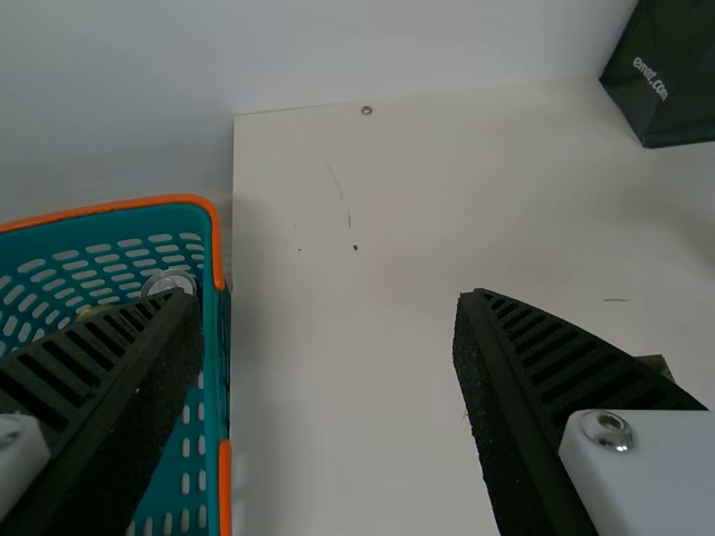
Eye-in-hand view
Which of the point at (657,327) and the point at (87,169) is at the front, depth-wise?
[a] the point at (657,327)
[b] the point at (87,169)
a
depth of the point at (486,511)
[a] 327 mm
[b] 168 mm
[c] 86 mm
a
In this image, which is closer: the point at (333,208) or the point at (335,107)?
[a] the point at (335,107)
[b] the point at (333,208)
b
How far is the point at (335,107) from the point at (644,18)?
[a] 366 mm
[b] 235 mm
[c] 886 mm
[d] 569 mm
a
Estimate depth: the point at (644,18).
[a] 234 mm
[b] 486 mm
b
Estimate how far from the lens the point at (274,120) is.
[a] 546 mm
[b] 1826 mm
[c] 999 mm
a
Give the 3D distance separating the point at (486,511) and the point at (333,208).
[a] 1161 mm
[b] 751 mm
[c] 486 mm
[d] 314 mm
d
